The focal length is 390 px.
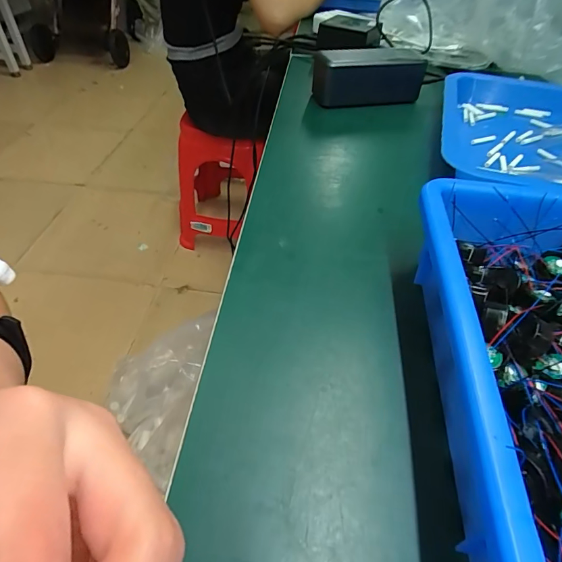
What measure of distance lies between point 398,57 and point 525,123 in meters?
0.174

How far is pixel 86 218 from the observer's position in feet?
4.776

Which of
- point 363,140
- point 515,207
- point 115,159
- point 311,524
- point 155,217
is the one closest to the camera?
point 311,524

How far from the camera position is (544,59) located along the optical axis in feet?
1.716

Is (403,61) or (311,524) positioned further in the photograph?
(403,61)

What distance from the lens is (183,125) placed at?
1.136m

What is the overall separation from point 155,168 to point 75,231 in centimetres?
52.6

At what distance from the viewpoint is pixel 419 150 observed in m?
0.437

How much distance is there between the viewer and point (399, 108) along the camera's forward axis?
495mm

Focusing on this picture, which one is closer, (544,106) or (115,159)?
(544,106)

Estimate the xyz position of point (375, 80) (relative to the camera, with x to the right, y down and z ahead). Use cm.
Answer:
(11.5, -24.6, 47.4)

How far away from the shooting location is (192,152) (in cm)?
120.5

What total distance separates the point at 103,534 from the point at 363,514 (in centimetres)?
12.2

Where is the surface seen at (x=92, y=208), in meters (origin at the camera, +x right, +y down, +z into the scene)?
(-0.733, -0.283, 1.511)

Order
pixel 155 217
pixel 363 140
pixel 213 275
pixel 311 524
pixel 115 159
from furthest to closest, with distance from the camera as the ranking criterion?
pixel 115 159, pixel 155 217, pixel 213 275, pixel 363 140, pixel 311 524

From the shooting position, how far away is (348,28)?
574 millimetres

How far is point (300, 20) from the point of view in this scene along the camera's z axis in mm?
791

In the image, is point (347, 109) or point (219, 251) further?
point (219, 251)

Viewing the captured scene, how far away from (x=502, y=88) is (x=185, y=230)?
1.101m

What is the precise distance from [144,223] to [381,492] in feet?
4.769

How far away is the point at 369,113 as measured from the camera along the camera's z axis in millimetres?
485

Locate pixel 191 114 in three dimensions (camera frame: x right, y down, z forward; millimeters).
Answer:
(-249, -463, 1077)

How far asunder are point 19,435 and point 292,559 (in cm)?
12.3
